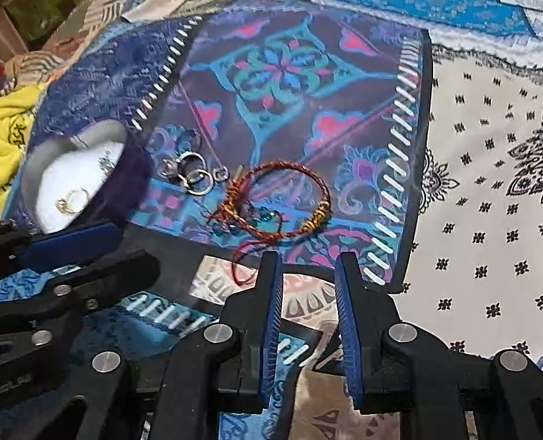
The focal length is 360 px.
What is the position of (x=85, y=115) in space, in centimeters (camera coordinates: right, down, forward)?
(-17.6, -9.1, 29.8)

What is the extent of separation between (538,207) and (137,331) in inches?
8.60

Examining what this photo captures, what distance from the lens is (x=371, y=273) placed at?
0.19 meters

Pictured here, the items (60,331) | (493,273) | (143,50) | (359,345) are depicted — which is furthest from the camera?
(143,50)

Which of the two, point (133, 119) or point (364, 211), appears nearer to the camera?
point (364, 211)

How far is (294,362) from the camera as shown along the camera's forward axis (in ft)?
0.56

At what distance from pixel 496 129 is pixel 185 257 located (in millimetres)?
206

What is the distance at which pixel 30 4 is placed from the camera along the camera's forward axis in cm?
116.3

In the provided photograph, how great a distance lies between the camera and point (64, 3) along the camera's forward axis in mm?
1007

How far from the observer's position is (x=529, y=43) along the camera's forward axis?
26.2 centimetres

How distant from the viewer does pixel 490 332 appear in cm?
12.2

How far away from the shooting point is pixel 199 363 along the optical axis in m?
0.07

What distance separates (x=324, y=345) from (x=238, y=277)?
0.196ft

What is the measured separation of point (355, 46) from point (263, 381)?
0.25m

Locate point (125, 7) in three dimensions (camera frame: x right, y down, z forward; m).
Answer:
(-0.264, -0.356, 0.515)

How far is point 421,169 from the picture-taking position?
0.20 metres

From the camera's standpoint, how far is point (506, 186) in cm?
16.3

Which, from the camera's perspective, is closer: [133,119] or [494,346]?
[494,346]

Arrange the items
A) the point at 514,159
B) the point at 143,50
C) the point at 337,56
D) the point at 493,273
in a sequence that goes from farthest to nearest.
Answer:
the point at 143,50 → the point at 337,56 → the point at 514,159 → the point at 493,273

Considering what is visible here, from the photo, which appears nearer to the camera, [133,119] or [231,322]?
[231,322]

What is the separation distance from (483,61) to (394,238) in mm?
161

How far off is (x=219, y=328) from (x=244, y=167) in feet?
0.55

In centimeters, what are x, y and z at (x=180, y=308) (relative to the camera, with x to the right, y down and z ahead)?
(-5.1, 5.0, 19.5)
